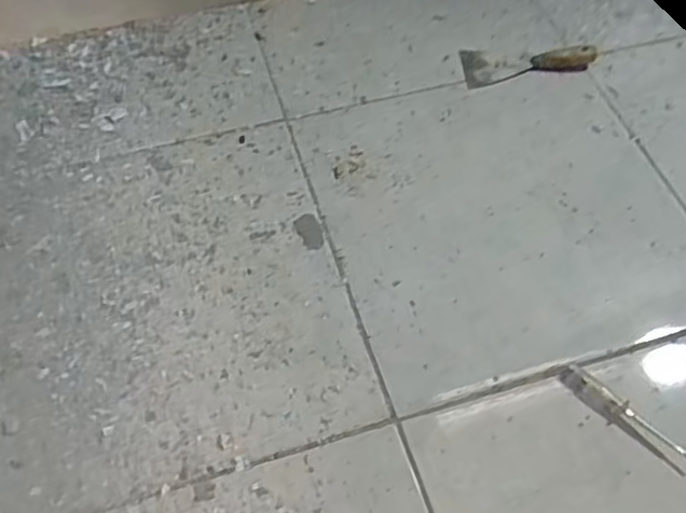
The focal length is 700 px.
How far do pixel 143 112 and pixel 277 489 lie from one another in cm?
48.4

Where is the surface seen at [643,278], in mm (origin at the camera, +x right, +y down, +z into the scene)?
(330, 24, 767)

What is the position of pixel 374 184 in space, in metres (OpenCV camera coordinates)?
(0.037, -0.083, 0.803)

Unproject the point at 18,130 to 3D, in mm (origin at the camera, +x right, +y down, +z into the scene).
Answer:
(-389, -151, 837)

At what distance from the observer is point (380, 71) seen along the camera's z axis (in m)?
0.884

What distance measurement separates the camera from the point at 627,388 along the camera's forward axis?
2.222ft

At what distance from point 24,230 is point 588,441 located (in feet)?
2.042

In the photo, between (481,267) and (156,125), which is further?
(156,125)

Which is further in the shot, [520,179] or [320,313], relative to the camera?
[520,179]

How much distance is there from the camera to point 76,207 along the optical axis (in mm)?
779

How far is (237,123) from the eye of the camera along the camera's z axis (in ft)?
2.787

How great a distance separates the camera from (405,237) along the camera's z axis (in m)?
0.772

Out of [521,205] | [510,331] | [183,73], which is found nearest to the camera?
[510,331]

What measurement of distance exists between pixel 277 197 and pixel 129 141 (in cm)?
19.5

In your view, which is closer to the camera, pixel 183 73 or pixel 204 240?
pixel 204 240

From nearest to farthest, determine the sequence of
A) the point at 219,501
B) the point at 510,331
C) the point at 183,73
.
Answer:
the point at 219,501, the point at 510,331, the point at 183,73

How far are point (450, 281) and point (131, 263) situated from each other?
34.0cm

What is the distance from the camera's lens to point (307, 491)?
62.3 cm

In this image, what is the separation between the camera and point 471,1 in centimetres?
96.1

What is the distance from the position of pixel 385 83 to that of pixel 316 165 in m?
0.153

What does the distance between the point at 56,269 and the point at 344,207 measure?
0.318m

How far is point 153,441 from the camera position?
2.119ft

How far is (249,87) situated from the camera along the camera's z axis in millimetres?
876
